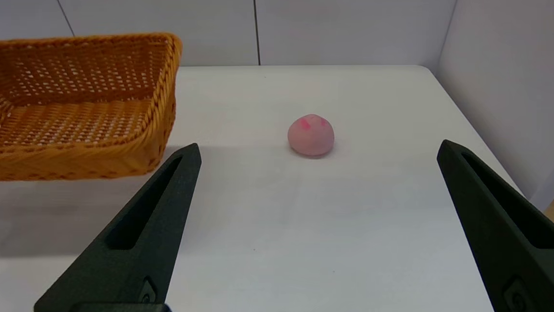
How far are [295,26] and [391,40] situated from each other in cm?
19.7

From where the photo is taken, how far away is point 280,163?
41.3 cm

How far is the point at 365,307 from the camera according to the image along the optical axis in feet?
0.839

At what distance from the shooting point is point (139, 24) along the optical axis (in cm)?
63.9

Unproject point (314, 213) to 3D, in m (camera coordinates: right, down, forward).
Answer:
(0.042, 0.063, 0.341)

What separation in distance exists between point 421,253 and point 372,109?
28.0 centimetres

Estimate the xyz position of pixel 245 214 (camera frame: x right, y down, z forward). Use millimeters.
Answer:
(-34, 64, 345)

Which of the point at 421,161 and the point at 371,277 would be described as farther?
the point at 421,161

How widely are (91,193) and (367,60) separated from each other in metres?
0.557

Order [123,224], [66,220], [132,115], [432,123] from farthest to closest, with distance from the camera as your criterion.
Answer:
[432,123] > [132,115] > [66,220] > [123,224]

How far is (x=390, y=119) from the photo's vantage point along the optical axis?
49.0cm

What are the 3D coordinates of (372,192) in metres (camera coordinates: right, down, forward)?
(0.113, 0.043, 0.363)

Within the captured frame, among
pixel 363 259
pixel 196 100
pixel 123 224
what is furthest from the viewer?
pixel 196 100

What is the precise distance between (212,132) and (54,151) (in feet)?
0.765

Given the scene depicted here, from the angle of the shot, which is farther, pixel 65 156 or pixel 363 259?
pixel 363 259

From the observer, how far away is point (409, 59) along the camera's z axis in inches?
25.62

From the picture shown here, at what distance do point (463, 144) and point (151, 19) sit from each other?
60.3 centimetres

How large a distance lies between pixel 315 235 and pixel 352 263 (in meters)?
0.047

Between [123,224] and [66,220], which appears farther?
[66,220]

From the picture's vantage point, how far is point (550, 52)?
0.337 m

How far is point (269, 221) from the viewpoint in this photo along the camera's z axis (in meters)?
0.334

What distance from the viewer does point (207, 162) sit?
1.381ft

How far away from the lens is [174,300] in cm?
26.9
